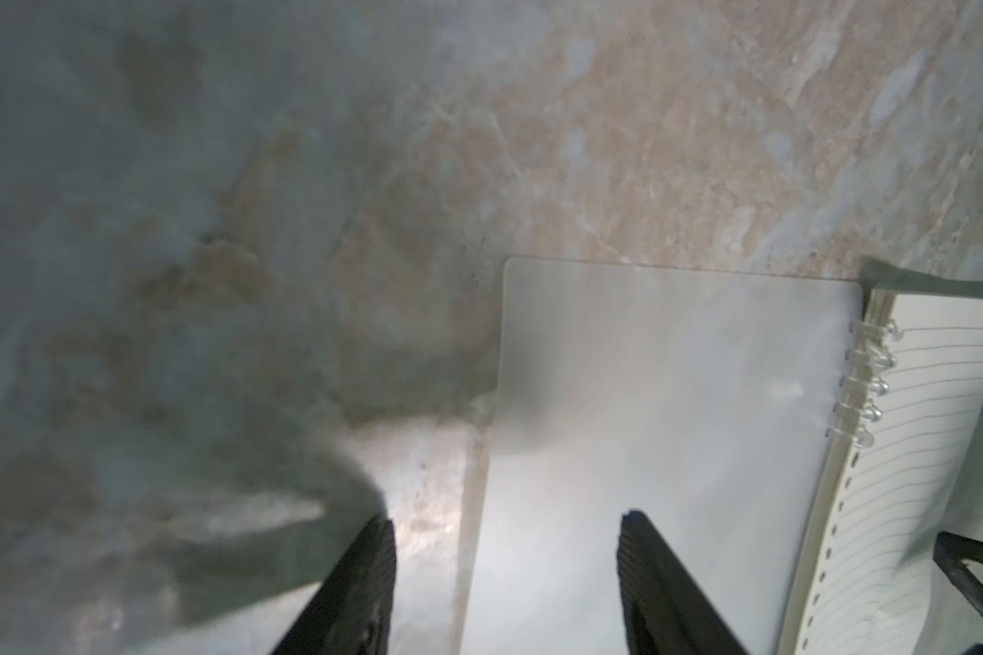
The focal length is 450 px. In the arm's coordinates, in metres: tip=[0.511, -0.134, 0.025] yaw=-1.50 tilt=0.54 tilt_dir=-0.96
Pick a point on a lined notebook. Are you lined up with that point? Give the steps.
Lined notebook: at (696, 395)
Where the gripper would land: (475, 479)
Offset right in the image ≈ 0.071 m
Offset up in the image ≈ 0.005 m
Image right, in the arm's axes = (cos(yaw), sin(yaw)) = (cos(-1.50), sin(-1.50)) = (0.071, -0.997)
Image up, in the arm's axes = (-sin(yaw), cos(yaw)) = (0.997, 0.071)
Move = offset right * image right + offset up * image up = 0.071 * (0.071, -0.997) + 0.005 * (0.997, 0.071) = (0.010, -0.070) m
New position = tip + move = (0.511, -0.134) + (0.010, -0.070) = (0.521, -0.204) m
Length of the move = sqrt(0.010^2 + (-0.070)^2) = 0.071 m
Lined up (within 0.02 m)? 0.071 >= 0.02, so no
